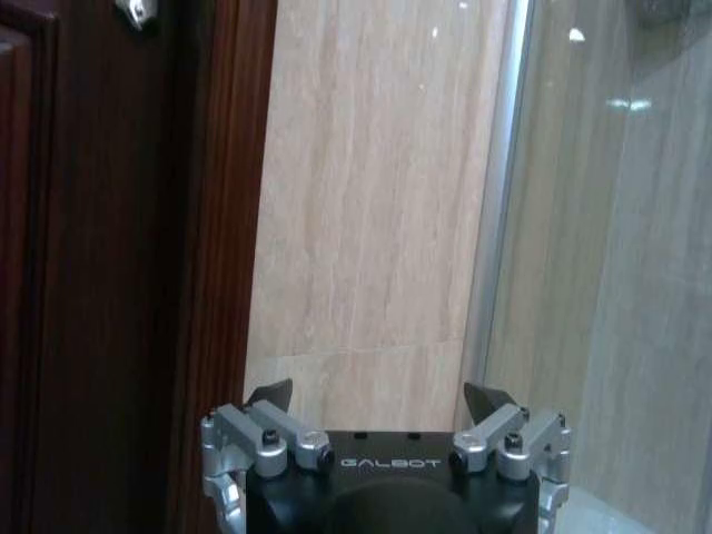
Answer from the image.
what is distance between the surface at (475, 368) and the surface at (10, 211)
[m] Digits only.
0.722
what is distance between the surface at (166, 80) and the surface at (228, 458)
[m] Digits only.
0.408
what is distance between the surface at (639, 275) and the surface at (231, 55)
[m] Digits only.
0.633
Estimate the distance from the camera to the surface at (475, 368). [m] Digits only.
0.738
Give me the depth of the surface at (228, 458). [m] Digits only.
0.162
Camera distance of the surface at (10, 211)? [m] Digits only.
0.375
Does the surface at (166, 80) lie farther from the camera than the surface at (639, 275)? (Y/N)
N
